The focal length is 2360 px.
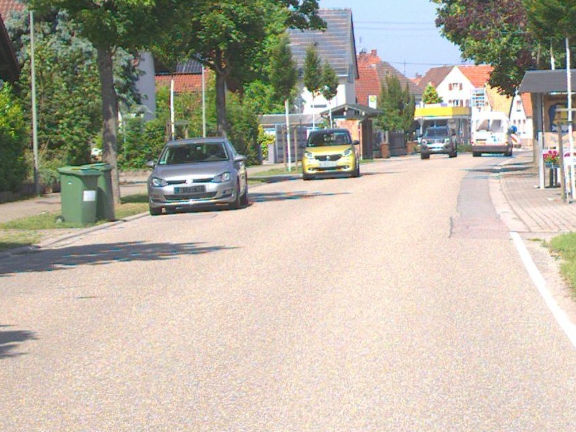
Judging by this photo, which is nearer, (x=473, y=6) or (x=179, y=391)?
(x=179, y=391)

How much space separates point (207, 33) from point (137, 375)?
4701 centimetres

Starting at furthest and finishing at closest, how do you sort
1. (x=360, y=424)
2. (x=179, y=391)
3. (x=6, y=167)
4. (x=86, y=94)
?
(x=86, y=94) → (x=6, y=167) → (x=179, y=391) → (x=360, y=424)

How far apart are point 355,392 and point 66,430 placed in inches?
86.8

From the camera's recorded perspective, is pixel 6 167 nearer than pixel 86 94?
Yes

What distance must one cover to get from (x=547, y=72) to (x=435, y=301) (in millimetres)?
44748

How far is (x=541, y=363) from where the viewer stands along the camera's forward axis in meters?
15.4

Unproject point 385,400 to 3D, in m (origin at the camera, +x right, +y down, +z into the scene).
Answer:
(0.54, 1.02, 13.18)

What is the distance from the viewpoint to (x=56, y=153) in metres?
60.6

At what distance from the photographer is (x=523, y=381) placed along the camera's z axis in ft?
46.8

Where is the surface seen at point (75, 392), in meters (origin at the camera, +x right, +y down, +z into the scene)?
(-1.23, 1.01, 13.84)

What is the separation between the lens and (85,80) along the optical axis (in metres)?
72.4

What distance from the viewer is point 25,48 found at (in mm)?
75178

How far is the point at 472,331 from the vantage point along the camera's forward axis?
17.9 meters

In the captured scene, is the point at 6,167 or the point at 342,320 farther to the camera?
the point at 6,167

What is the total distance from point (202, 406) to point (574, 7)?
33.7m

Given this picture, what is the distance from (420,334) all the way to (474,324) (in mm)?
1207

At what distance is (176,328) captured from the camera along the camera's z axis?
60.2 feet

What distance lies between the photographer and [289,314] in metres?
19.6

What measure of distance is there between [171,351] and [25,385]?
2.01 metres

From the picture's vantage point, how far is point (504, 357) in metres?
15.8

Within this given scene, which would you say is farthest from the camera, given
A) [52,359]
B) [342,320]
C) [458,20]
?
[458,20]

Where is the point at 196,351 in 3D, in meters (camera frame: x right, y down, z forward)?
(-0.63, 0.92, 16.21)
